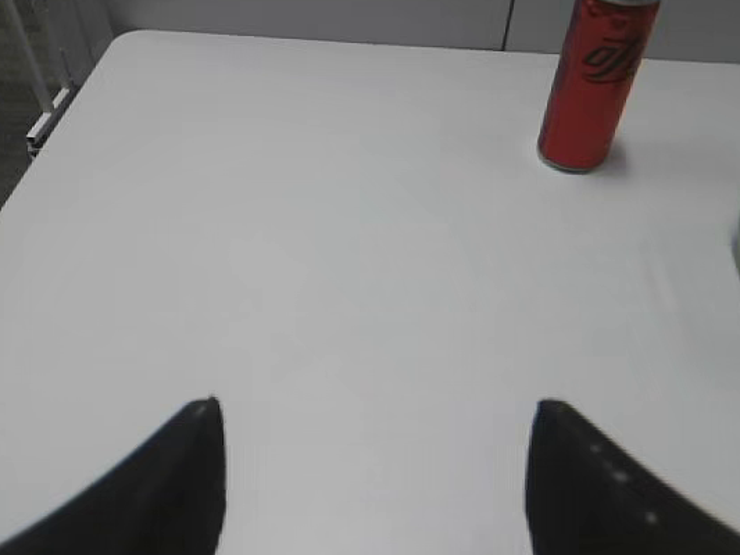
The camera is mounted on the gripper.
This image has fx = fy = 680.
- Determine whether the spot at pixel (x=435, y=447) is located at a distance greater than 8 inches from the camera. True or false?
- True
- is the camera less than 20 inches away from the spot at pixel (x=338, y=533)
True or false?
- True
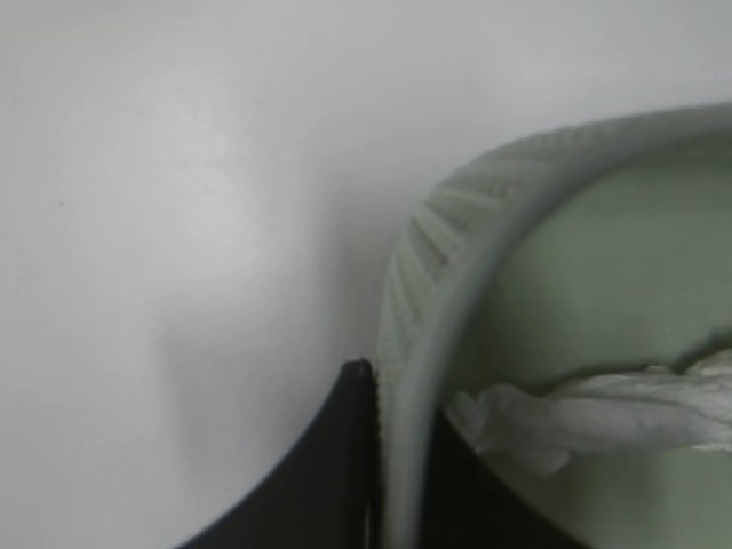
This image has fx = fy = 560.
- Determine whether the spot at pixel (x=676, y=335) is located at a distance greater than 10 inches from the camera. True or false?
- False
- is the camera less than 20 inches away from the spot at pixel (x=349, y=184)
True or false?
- True
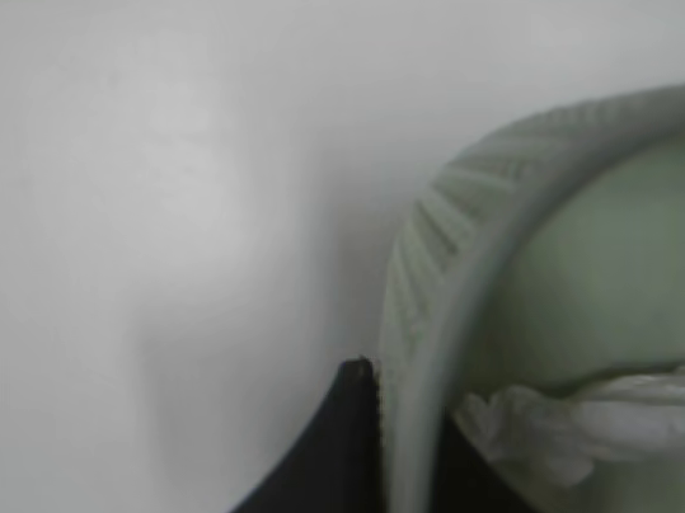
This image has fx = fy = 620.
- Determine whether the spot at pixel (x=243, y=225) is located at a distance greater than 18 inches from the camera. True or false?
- False
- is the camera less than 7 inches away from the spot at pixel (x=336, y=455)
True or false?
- True
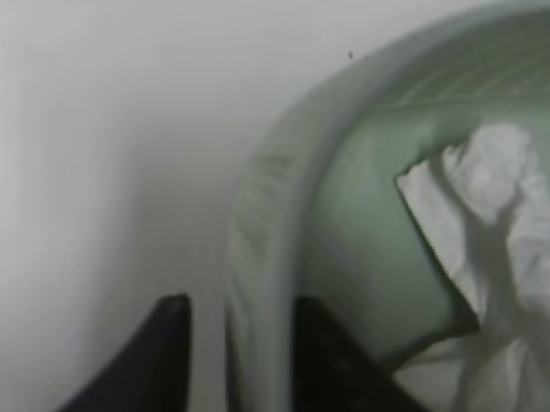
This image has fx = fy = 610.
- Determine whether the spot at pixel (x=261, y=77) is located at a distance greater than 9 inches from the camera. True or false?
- False
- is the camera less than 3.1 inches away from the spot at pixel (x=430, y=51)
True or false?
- False
